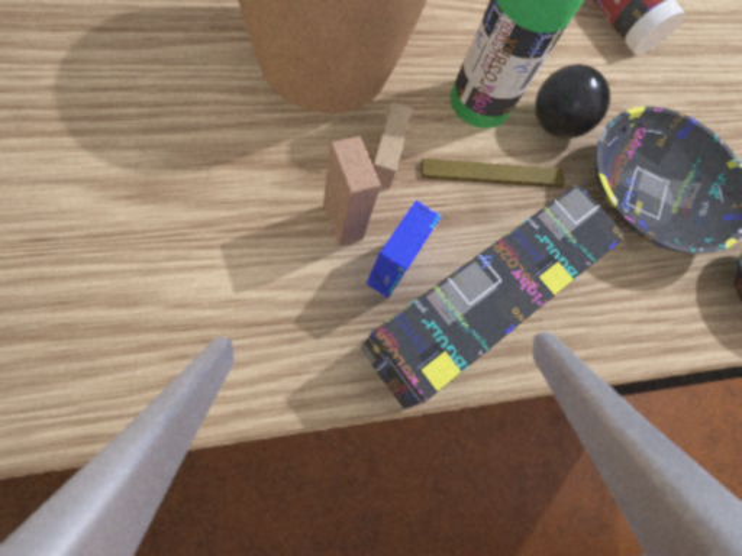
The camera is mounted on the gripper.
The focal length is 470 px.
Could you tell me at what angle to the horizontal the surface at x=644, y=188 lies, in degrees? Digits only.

0

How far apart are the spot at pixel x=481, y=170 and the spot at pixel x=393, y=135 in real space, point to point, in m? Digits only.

0.078

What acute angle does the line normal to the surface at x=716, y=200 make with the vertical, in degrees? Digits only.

44

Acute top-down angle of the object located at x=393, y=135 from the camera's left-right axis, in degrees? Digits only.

76

